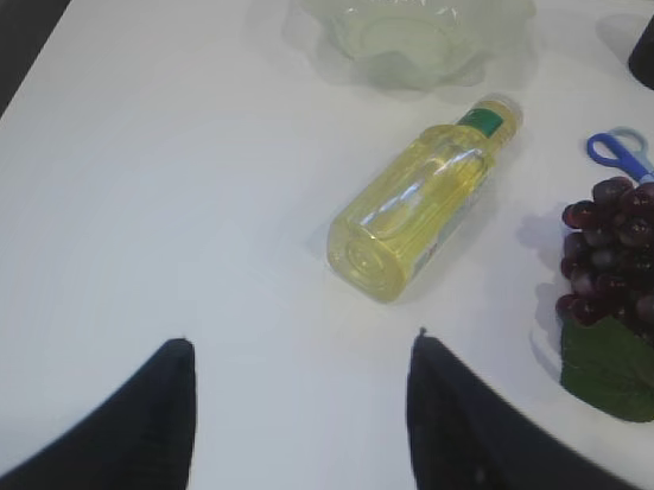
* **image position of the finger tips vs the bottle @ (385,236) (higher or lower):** lower
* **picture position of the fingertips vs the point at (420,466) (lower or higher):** higher
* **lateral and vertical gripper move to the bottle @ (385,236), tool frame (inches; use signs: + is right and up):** 2, -3
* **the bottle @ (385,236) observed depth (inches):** 15
